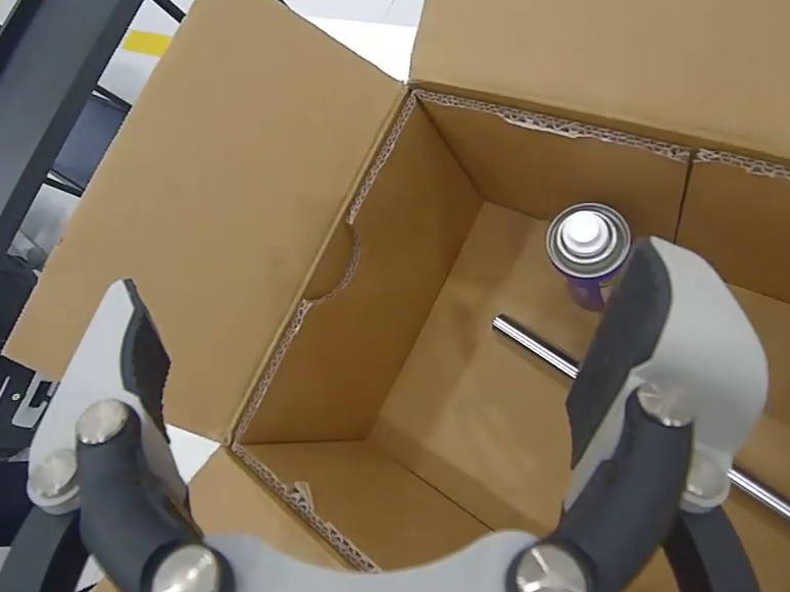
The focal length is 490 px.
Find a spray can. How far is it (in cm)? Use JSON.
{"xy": [588, 238], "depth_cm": 26.0}
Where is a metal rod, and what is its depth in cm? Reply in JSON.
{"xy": [515, 332], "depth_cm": 35.8}
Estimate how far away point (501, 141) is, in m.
0.293
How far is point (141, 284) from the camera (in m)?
0.242
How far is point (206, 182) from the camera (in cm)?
24.8
